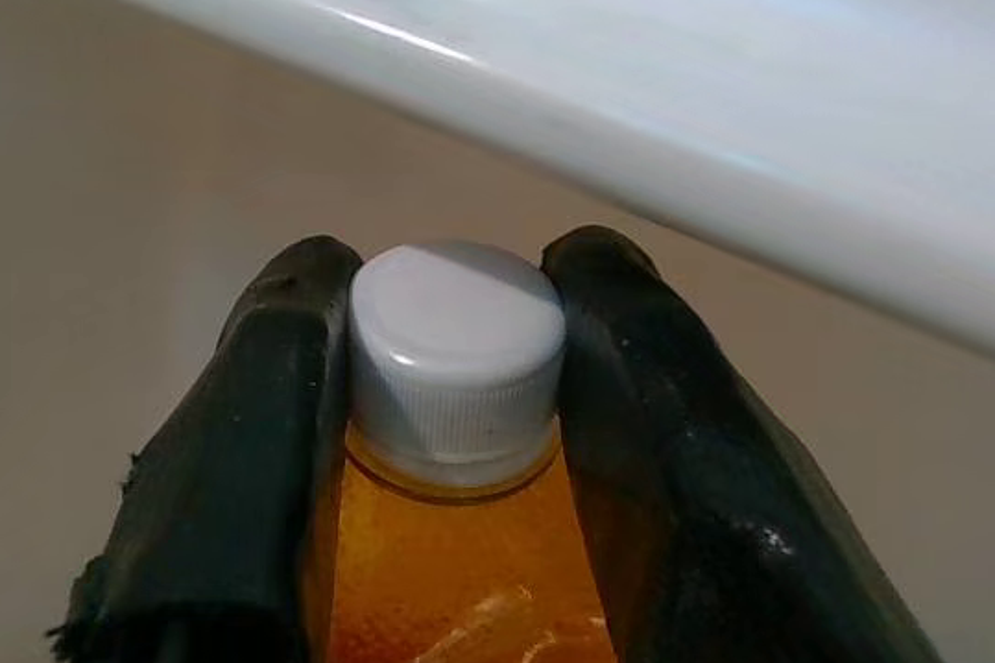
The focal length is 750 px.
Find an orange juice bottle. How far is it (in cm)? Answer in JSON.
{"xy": [451, 599], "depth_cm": 9.0}
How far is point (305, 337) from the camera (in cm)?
7.0
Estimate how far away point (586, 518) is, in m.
0.079
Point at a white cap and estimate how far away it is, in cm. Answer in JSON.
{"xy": [455, 322], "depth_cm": 8.0}
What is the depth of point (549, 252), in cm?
9.1
